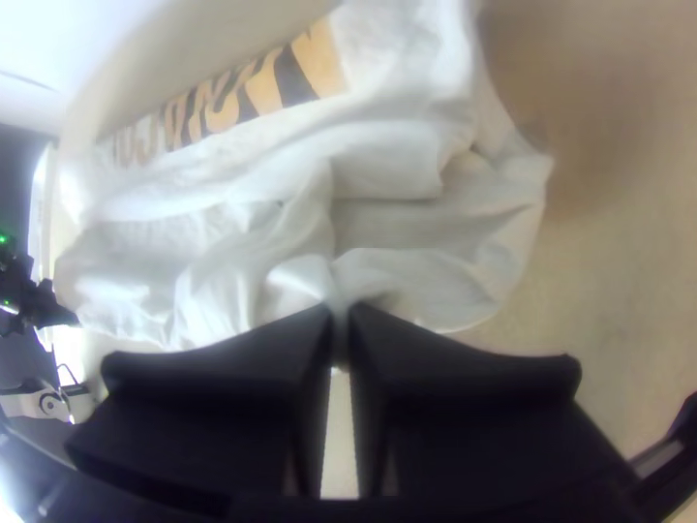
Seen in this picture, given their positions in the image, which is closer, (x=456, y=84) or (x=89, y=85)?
(x=456, y=84)

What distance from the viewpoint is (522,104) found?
6.67 inches

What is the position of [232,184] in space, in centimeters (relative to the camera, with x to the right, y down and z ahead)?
(-8.6, -5.6, 23.1)

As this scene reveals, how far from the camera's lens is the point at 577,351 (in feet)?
0.52

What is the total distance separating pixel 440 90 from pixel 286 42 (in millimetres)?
171

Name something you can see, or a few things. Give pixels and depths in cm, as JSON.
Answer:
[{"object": "t-shirt", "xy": [401, 156], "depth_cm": 17.2}]

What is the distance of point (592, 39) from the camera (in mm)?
140

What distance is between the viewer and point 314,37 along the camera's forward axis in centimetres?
17.5

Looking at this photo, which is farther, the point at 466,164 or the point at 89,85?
the point at 89,85

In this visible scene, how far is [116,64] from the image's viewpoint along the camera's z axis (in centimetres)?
42.4

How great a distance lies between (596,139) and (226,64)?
0.33 meters

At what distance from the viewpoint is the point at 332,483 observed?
0.23 meters

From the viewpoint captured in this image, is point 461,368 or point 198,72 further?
point 198,72

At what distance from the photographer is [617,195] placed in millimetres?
146

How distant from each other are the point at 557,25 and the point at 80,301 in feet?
1.95

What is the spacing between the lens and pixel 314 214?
0.17 metres

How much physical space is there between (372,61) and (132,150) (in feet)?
1.13

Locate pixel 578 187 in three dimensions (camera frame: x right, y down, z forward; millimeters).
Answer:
(135, -39, 158)
